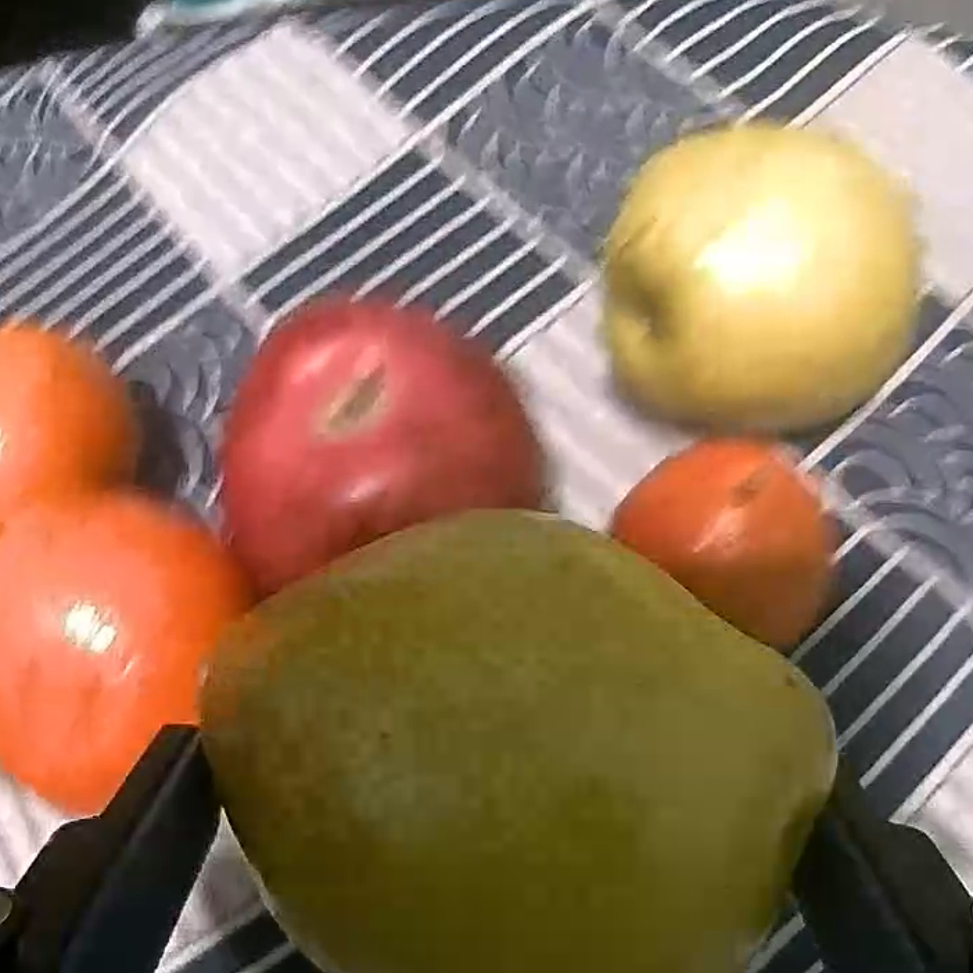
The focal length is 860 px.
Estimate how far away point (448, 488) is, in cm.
14.8
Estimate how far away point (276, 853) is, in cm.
9.3
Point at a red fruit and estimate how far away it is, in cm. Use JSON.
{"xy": [367, 426], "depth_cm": 15.0}
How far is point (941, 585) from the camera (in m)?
0.177
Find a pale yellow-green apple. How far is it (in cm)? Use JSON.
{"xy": [760, 257], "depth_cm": 15.6}
